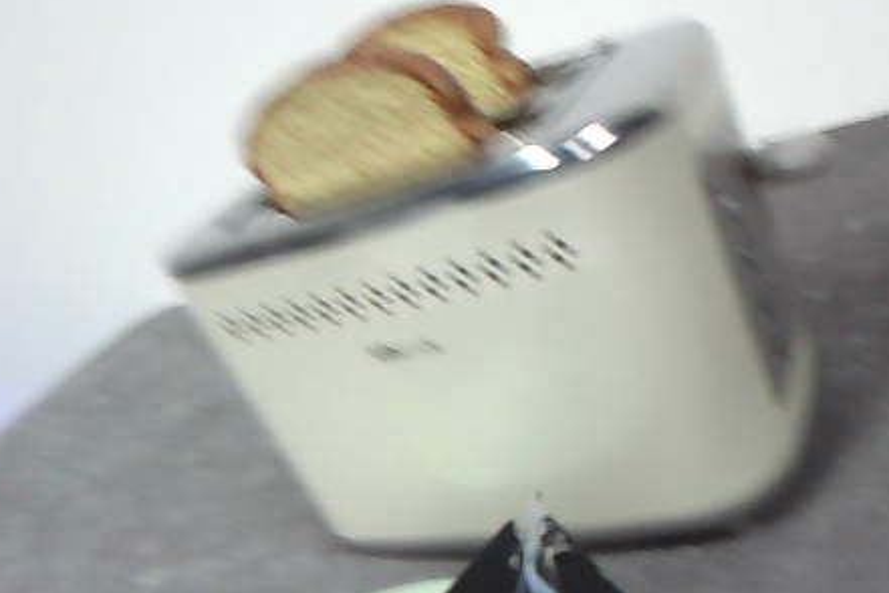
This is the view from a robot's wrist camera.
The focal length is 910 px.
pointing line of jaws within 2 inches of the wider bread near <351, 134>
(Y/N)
N
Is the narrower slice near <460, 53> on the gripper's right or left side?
left
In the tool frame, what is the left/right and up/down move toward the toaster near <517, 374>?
0.2 inches to the left, 2.2 inches down
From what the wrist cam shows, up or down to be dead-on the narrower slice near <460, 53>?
up
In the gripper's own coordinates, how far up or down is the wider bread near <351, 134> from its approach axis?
1.2 inches up
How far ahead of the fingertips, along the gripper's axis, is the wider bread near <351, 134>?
~9.4 inches
